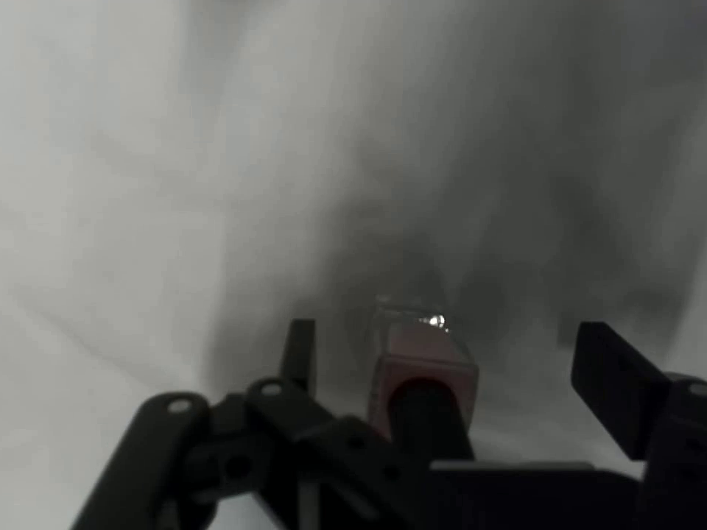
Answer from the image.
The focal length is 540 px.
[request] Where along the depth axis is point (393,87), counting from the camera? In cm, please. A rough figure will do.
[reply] About 16 cm.
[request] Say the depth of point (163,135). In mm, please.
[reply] About 165 mm.
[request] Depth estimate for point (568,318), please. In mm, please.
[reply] About 175 mm.
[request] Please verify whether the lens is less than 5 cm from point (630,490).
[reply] No.
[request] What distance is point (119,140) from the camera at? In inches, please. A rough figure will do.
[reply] About 6 in.
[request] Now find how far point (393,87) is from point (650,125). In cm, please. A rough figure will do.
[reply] About 8 cm.
